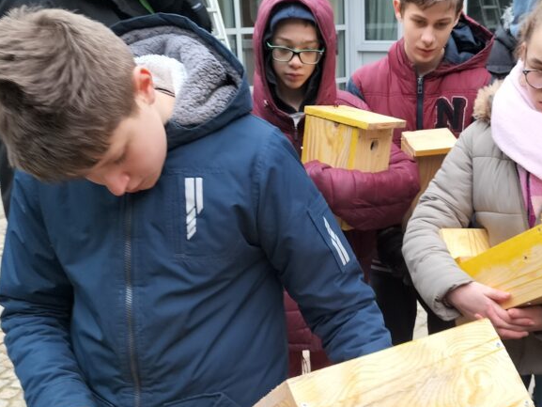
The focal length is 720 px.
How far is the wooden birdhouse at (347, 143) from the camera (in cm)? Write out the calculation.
Endpoints: (304, 110), (404, 125)
True size ≈ 33.5 cm
Size in the image = sqrt((404 - 304)^2 + (125 - 110)^2) = 101 px
Depth = focal length * true size / size in the image = 720 * 33.5 / 101 = 238.8 cm
